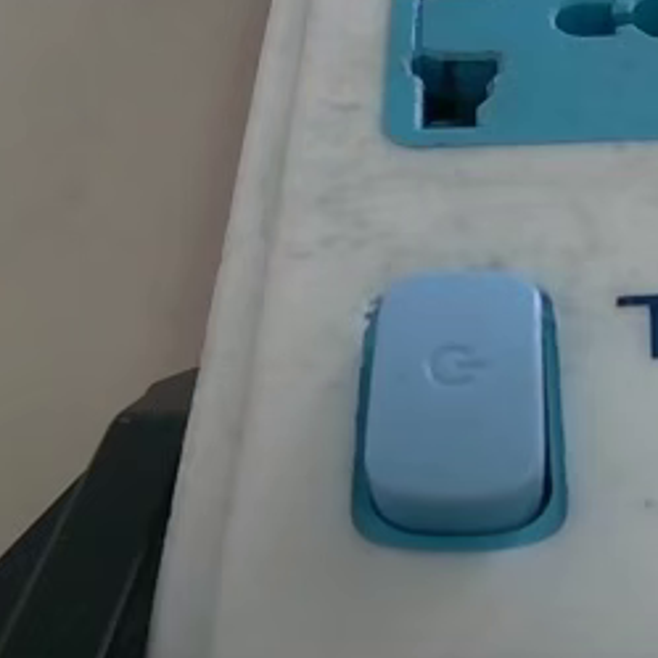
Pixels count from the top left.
How wide do my fingers need to spread to hold the light blue switch near (455, 463) in centimeters? Digits only. 1.1
How long is the light blue switch near (455, 463) from one end to the other in centimeters? Digits only. 1.7
